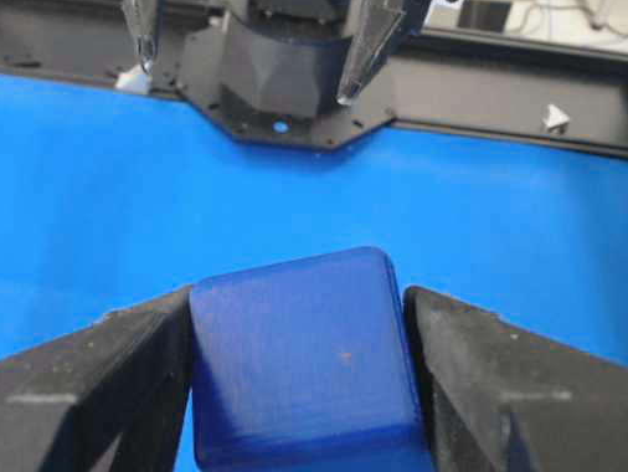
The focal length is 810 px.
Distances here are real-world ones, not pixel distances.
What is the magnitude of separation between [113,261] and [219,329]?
1.527 feet

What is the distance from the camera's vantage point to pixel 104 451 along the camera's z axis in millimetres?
102

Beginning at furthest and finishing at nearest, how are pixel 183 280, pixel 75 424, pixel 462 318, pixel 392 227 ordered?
pixel 392 227 > pixel 183 280 > pixel 462 318 > pixel 75 424

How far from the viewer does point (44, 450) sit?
0.081 metres

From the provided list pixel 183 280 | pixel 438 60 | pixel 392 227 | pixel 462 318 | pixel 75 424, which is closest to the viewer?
pixel 75 424

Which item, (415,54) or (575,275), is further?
(415,54)

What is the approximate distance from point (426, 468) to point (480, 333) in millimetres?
29

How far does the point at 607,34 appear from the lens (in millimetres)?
1830

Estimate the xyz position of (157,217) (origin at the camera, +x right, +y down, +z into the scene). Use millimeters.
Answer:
(-121, -14, 620)

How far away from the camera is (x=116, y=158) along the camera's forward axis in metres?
0.657

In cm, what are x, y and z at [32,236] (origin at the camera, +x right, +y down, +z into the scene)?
(-20.5, 0.0, 58.6)

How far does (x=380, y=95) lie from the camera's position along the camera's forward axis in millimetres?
733

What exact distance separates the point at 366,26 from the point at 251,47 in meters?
0.419

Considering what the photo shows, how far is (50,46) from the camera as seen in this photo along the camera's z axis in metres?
0.759

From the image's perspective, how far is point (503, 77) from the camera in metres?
0.805

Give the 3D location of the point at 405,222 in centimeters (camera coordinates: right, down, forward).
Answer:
(7.4, -1.0, 65.2)

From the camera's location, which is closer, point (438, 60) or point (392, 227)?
point (392, 227)

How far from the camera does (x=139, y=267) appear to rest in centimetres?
58.5

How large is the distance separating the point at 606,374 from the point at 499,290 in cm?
53.3

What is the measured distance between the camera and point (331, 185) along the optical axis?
671 millimetres

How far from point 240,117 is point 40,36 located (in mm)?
228

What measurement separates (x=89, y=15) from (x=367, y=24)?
0.609 metres

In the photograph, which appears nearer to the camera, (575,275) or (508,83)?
(575,275)
